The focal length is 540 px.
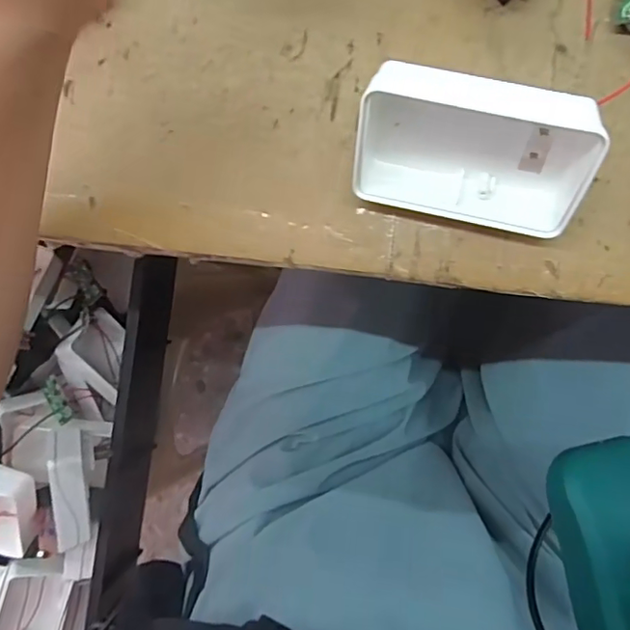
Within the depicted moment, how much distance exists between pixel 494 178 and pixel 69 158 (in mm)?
199

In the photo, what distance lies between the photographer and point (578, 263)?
22.8 centimetres

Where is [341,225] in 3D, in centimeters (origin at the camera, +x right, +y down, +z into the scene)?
(1.3, -4.2, 24.4)

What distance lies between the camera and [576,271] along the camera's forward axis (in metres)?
0.229

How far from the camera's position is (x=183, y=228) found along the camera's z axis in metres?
0.256

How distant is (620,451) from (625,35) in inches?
7.49

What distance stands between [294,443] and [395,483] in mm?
81

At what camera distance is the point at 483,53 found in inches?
9.02

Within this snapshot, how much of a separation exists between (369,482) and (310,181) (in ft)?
0.820

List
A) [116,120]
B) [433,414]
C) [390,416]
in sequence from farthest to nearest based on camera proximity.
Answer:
[433,414], [390,416], [116,120]

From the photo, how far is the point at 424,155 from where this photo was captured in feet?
0.753

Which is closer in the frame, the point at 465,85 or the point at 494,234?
the point at 465,85

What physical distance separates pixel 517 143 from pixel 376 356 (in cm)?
23.9

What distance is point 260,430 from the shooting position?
427mm

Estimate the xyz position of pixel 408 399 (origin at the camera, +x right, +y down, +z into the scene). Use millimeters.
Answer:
(80, 68, 452)

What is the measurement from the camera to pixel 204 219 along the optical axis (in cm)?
25.5

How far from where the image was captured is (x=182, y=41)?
25.1 cm

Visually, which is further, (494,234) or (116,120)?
(116,120)

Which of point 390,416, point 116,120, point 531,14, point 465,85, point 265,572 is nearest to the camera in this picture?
point 465,85

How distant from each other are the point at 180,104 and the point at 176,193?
0.042m

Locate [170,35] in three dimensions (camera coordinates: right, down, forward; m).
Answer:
(-0.068, -0.134, 0.252)

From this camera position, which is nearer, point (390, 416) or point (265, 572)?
point (265, 572)

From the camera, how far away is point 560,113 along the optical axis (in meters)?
0.186
